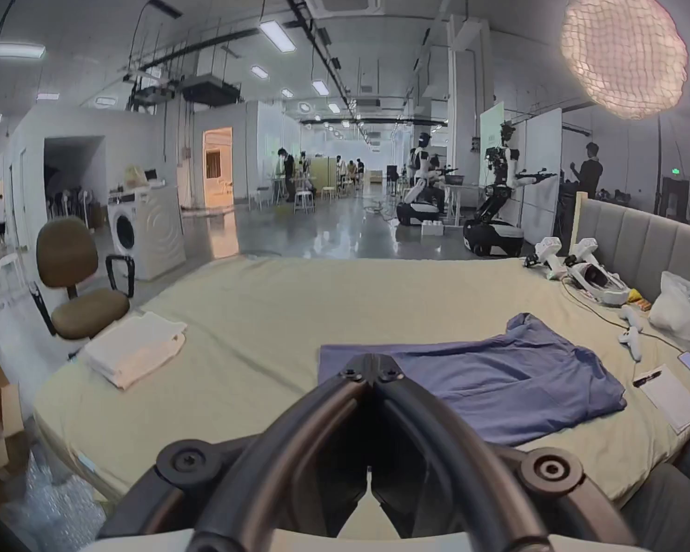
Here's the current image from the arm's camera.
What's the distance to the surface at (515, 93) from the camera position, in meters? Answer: 5.295 meters
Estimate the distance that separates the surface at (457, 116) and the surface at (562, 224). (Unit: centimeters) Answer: 356.8 centimeters
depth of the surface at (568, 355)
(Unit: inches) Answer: 18.9 inches
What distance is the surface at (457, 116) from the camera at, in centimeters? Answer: 495.9 centimeters
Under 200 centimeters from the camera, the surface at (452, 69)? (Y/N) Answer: N
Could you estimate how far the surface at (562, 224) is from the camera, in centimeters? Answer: 320.0 centimeters
